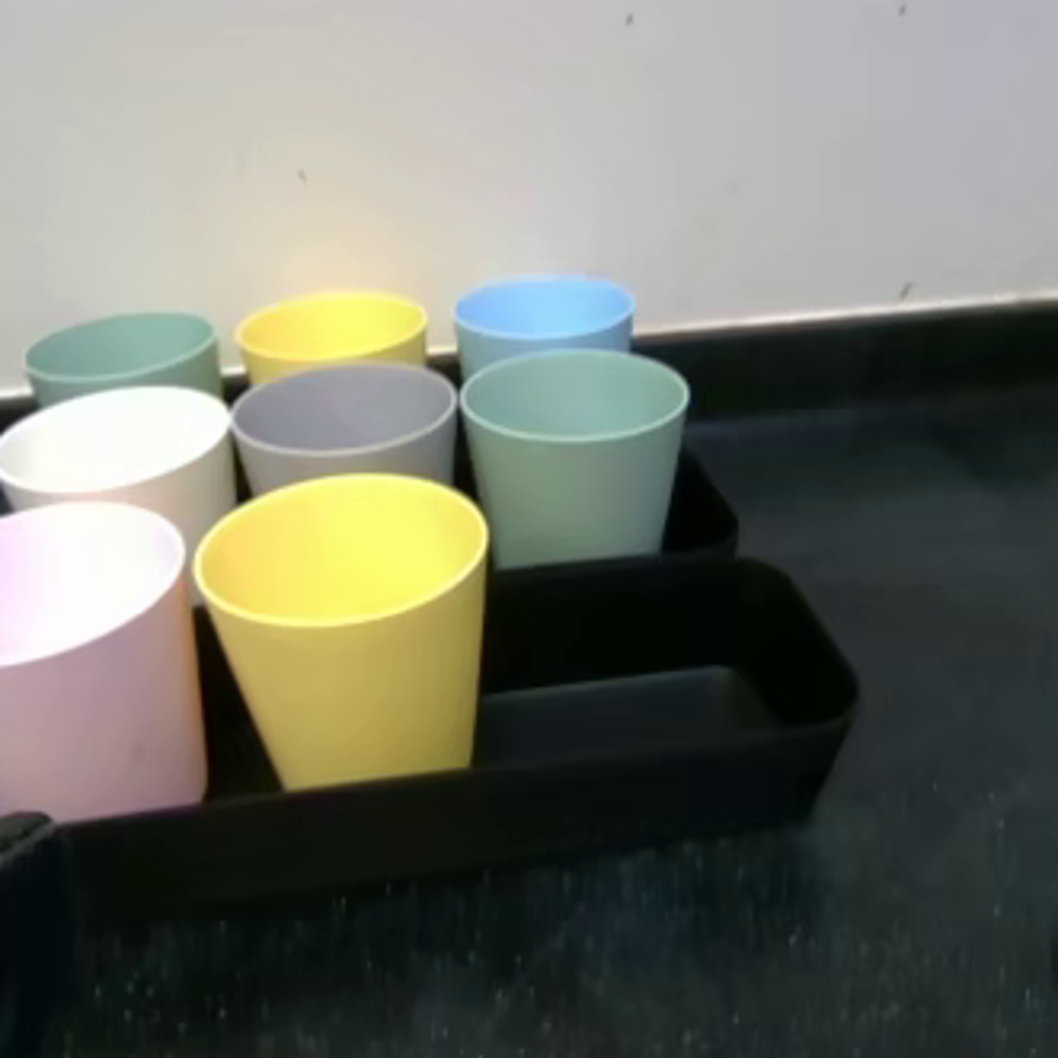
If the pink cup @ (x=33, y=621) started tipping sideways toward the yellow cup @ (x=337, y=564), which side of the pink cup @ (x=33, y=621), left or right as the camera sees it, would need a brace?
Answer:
Right.
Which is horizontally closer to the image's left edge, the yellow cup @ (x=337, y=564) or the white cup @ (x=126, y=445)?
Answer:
The white cup.
